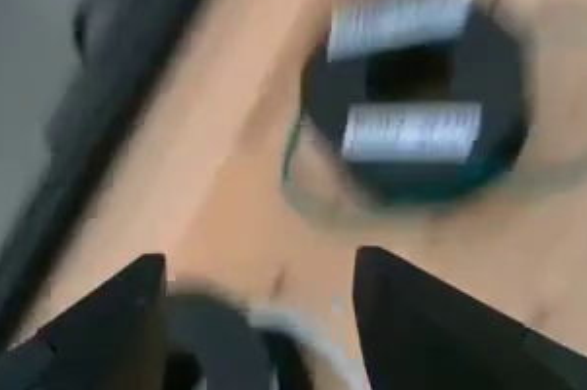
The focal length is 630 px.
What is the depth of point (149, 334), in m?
0.090
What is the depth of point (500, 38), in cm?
17.7
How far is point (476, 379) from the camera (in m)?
0.070
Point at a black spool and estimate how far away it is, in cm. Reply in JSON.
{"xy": [455, 73], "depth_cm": 17.9}
